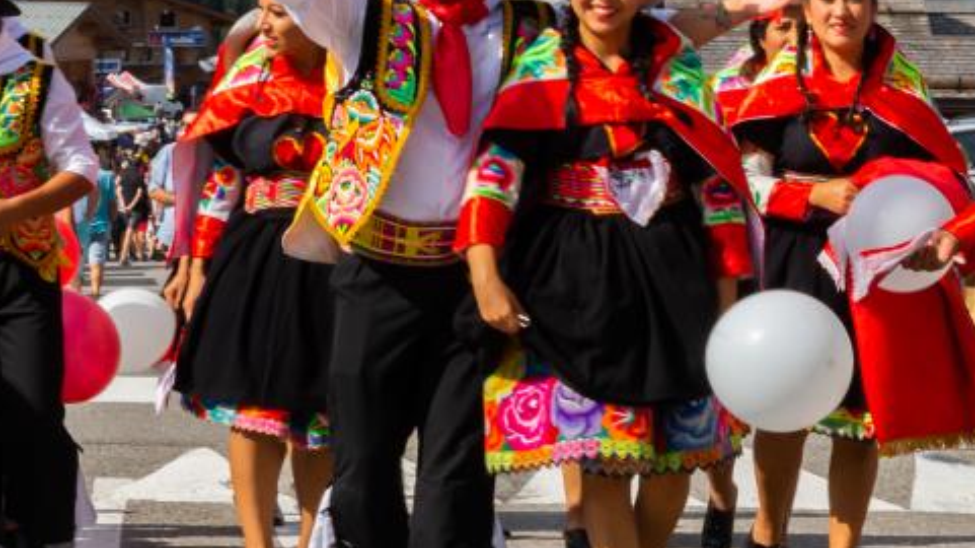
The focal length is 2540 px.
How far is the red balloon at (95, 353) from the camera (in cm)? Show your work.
Edges: (75, 290), (74, 405)
True size ~ 40.2 cm
Apparent size = sqrt((75 - 74)**2 + (405 - 290)**2) = 115 px
Depth = focal length * true size / apparent size = 2540 * 40.2 / 115 = 887.9 cm
